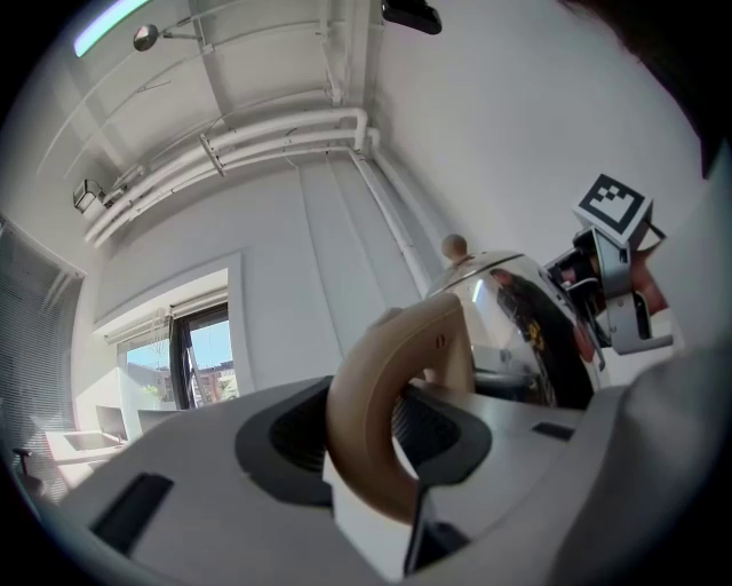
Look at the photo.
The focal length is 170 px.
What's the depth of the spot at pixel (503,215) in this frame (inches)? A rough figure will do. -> 30 in
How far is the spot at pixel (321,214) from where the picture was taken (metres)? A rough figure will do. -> 1.10 m
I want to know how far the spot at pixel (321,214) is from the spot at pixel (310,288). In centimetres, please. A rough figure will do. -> 55 cm
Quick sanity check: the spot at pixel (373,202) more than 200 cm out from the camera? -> No
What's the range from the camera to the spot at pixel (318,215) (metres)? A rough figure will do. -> 1.09 m
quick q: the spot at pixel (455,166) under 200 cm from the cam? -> Yes
